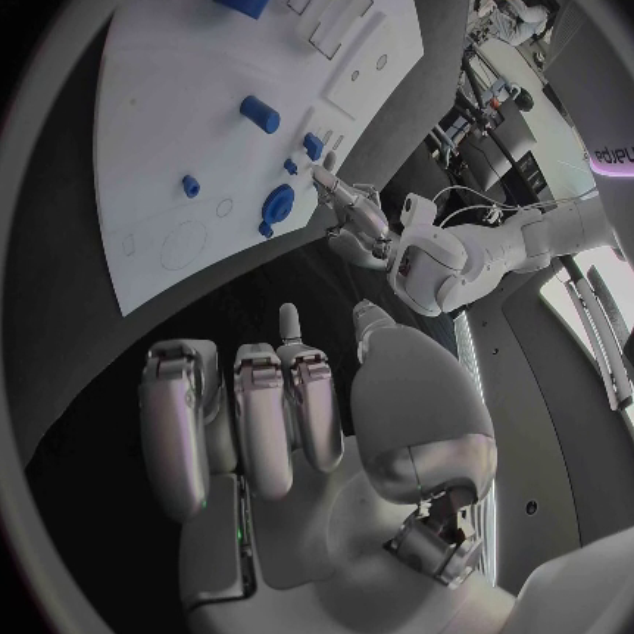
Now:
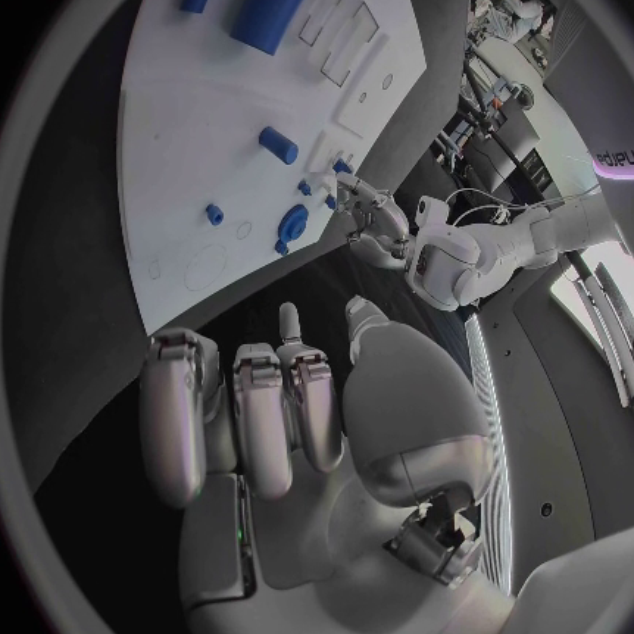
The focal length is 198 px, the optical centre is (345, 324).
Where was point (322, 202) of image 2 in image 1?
[310, 184]
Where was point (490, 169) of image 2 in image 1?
[485, 167]
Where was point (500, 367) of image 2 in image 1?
[488, 364]
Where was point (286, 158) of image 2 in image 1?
[267, 126]
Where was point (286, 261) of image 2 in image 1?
[271, 244]
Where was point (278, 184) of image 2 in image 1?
[262, 160]
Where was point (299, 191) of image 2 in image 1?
[285, 170]
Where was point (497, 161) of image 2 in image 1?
[493, 158]
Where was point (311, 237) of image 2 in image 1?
[297, 221]
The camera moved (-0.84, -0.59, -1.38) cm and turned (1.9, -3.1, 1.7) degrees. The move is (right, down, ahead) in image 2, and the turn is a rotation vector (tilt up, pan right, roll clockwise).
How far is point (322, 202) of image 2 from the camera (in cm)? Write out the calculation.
Same point in image 1: (310, 184)
Lens distortion: too large to triangulate
Estimated depth ≈ 34.7 cm
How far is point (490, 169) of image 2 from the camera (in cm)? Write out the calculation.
Same point in image 1: (485, 167)
Lens distortion: too large to triangulate
Estimated depth ≈ 107.3 cm
